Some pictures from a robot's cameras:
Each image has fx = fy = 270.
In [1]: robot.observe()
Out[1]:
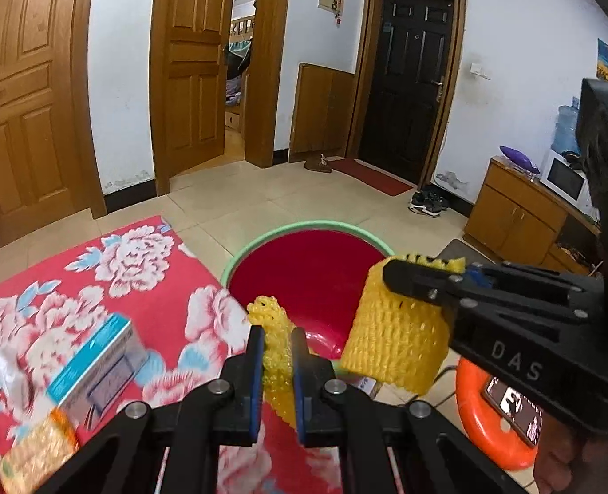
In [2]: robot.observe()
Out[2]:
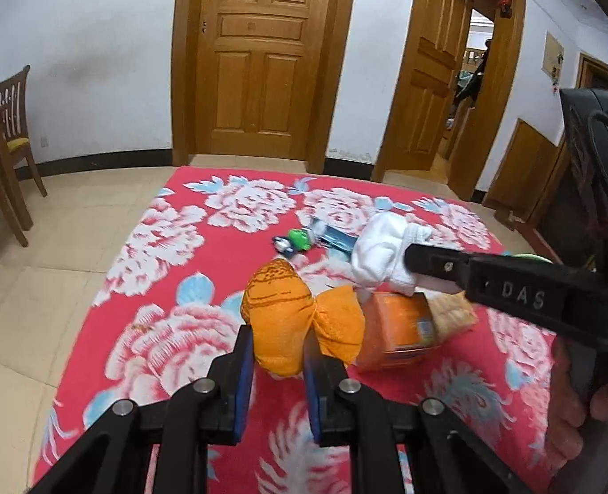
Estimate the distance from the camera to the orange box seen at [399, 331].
About 0.16 meters.
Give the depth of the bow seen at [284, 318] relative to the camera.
That's 0.11 meters.
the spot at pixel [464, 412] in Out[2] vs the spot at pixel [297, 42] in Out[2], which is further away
That's the spot at pixel [297, 42] in Out[2].
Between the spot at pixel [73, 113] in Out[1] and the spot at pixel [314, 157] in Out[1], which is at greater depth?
The spot at pixel [314, 157] in Out[1].
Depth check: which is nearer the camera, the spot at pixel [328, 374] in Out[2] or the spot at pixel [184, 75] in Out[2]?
The spot at pixel [328, 374] in Out[2].
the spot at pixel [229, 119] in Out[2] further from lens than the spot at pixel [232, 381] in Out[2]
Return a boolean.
True
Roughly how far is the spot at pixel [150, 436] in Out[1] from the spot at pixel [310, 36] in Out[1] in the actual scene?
I'd say 2.37 meters.
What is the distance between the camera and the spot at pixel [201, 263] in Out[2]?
It's about 0.24 meters away.
